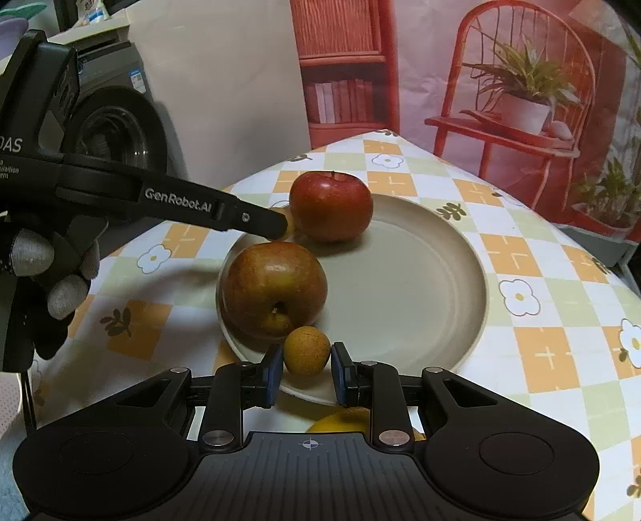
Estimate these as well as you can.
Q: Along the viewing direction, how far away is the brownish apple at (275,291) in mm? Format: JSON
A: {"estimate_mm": 165}
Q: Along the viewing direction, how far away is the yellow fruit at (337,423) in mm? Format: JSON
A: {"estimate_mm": 120}
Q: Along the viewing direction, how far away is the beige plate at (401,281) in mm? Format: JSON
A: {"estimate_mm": 222}
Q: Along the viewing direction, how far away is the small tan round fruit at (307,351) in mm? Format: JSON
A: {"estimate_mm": 135}
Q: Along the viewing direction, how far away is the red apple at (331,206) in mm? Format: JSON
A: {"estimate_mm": 220}
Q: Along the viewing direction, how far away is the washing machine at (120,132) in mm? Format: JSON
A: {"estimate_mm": 821}
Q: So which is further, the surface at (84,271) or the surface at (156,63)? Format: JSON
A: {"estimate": "surface at (156,63)"}
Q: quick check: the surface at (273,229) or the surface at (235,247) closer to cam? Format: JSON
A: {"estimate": "surface at (273,229)"}
